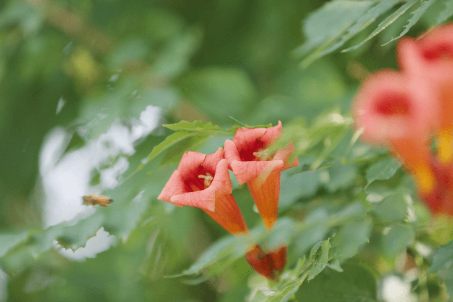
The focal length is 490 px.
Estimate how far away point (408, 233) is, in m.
0.342
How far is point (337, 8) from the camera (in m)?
0.413
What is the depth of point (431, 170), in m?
0.215
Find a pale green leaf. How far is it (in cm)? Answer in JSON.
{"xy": [198, 126], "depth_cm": 30.4}
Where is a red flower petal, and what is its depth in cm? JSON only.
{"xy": [197, 199], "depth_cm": 28.1}
